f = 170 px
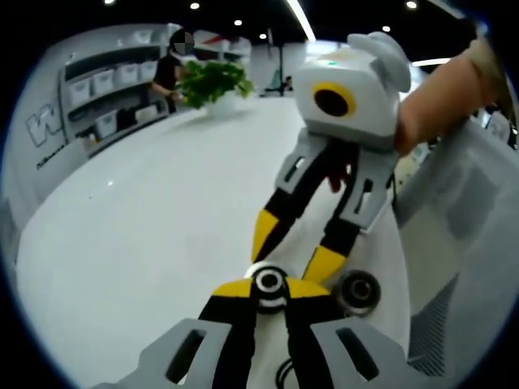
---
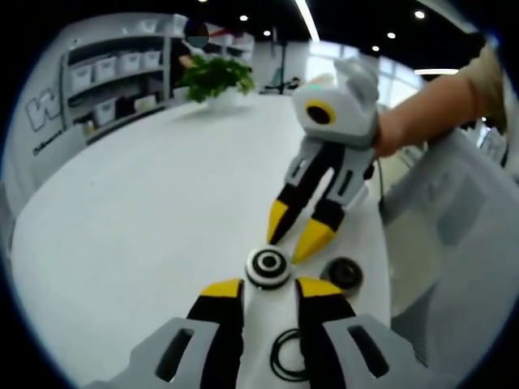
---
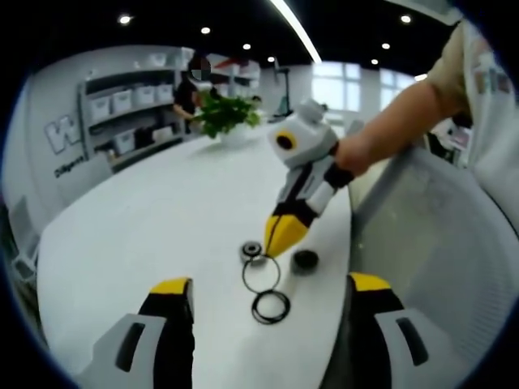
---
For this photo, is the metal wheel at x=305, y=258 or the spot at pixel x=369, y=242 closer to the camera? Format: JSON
{"estimate": "metal wheel at x=305, y=258"}
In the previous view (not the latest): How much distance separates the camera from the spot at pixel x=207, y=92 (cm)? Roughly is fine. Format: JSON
{"estimate_cm": 61}
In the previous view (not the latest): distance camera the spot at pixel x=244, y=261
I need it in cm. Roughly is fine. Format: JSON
{"estimate_cm": 17}
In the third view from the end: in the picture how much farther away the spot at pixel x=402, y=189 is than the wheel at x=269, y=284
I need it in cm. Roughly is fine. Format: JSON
{"estimate_cm": 9}
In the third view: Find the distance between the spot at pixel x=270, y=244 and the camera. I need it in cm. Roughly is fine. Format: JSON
{"estimate_cm": 17}
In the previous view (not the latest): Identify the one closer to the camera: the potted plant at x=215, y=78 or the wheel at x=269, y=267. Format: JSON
{"estimate": "wheel"}
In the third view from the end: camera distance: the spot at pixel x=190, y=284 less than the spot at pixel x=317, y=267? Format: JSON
{"estimate": false}
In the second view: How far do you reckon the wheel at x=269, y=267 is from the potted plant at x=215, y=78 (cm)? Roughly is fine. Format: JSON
{"estimate_cm": 73}
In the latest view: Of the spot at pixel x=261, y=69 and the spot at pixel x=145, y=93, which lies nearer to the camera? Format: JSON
{"estimate": "spot at pixel x=145, y=93"}
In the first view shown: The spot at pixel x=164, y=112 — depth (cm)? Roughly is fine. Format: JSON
{"estimate_cm": 192}
